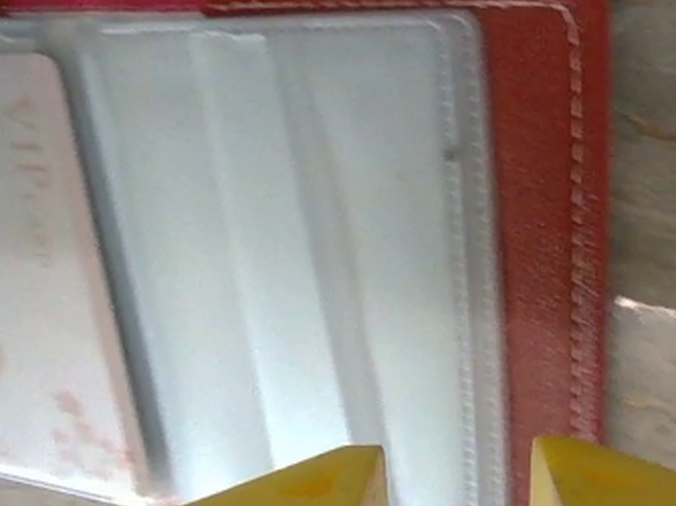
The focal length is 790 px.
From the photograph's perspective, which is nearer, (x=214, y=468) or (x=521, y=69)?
(x=521, y=69)

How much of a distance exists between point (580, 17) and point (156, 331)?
0.09 m

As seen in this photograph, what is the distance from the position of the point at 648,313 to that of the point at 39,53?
10.5cm

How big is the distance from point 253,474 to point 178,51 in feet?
0.24

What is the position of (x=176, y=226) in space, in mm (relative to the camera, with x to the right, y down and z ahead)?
(-25, -4, 131)

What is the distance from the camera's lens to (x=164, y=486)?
15.9cm

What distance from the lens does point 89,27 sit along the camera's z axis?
130 millimetres

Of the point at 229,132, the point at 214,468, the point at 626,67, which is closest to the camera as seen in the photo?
the point at 626,67

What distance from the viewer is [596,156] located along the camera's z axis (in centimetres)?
10.3

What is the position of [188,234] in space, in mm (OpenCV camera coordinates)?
(-23, -3, 131)

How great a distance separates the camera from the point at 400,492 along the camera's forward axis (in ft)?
0.45

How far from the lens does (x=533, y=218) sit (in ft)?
0.36

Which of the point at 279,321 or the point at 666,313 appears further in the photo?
the point at 279,321

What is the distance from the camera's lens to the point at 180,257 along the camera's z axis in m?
0.13

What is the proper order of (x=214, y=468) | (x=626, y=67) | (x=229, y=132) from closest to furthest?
(x=626, y=67) < (x=229, y=132) < (x=214, y=468)

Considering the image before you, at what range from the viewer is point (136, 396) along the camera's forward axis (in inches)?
5.94

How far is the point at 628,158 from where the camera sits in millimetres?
102

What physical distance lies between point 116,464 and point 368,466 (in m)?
0.09

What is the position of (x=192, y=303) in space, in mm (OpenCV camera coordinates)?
(-23, 8, 135)

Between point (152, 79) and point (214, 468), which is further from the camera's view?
point (214, 468)

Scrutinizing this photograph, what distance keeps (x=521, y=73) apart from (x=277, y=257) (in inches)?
1.89

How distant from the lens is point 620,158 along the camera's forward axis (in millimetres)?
103
